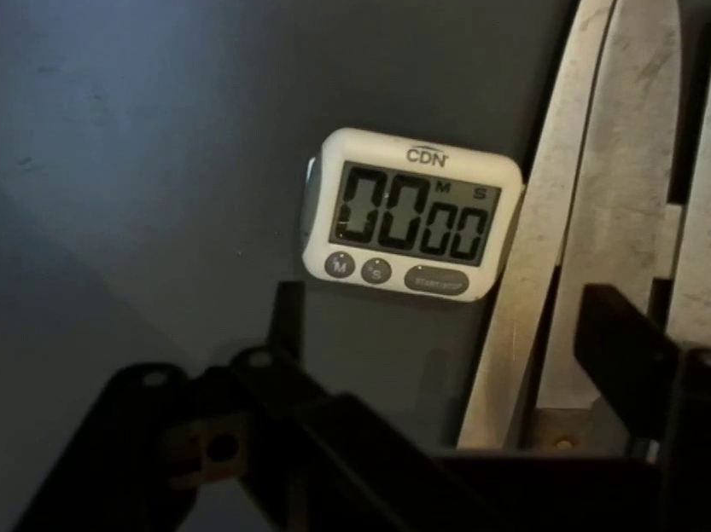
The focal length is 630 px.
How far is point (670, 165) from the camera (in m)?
0.26
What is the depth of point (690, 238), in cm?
26.9
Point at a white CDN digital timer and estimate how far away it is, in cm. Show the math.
Position in the image: (411, 147)
Edge pixels: (304, 198), (512, 236)
Size in the image = sqrt((512 - 304)**2 + (236 - 198)**2) = 211 px
True size ~ 8.4 cm
Distance from the camera = focal length * true size / size in the image = 630 * 8.4 / 211 = 25.1 cm
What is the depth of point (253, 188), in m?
0.27
